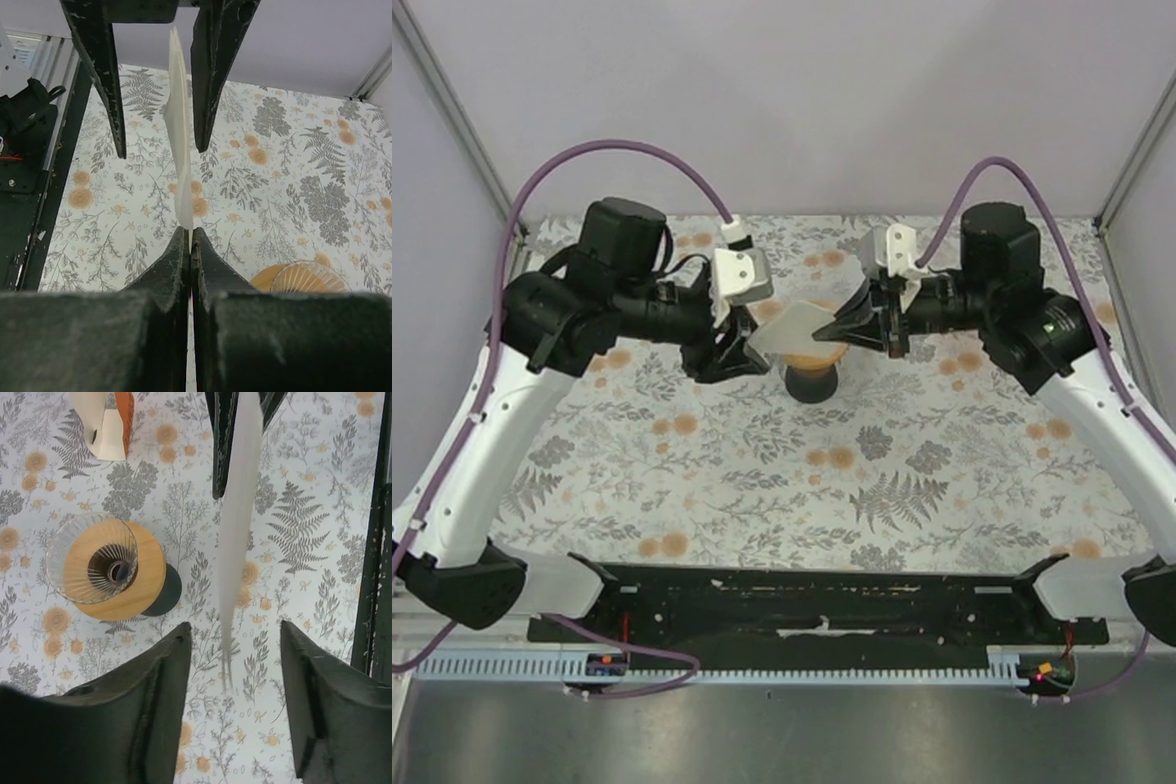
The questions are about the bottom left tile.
the dripper at (108, 567) fingertip range: 290mm
